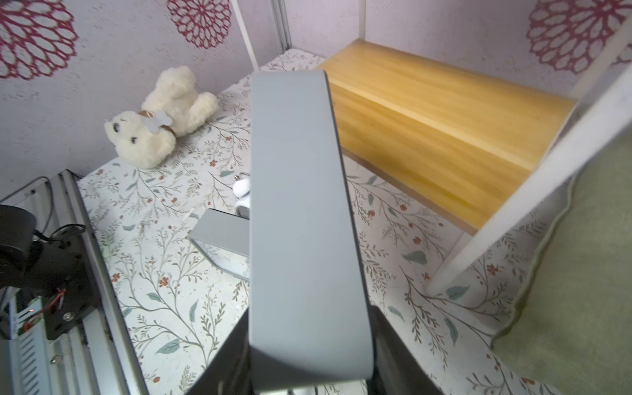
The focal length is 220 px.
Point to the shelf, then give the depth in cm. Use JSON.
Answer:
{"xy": [427, 119], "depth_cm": 24.4}

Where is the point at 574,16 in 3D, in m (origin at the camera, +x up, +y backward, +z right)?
(0.260, -0.347, 0.412)

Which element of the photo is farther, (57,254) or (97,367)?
(57,254)

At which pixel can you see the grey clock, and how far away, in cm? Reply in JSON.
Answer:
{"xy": [301, 205], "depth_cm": 9.0}

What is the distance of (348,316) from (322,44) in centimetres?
79.8

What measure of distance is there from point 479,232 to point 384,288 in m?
0.174

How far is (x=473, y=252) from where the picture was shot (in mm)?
178

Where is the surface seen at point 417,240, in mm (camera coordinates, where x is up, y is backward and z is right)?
(-68, -338, 159)

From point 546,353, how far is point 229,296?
13.87 inches

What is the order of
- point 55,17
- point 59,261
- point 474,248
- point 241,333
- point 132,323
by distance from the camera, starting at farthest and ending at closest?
point 55,17, point 59,261, point 132,323, point 474,248, point 241,333

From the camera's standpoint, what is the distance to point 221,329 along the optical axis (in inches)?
12.08

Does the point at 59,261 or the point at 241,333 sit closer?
the point at 241,333

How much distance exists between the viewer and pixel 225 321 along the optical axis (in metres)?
0.312

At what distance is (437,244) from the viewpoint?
0.330m

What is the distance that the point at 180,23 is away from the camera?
0.585 metres

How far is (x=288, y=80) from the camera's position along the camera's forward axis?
11.8cm

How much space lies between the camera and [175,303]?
33.5 cm

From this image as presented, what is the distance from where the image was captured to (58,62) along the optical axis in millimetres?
471

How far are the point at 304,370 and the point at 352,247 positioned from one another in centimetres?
4.0
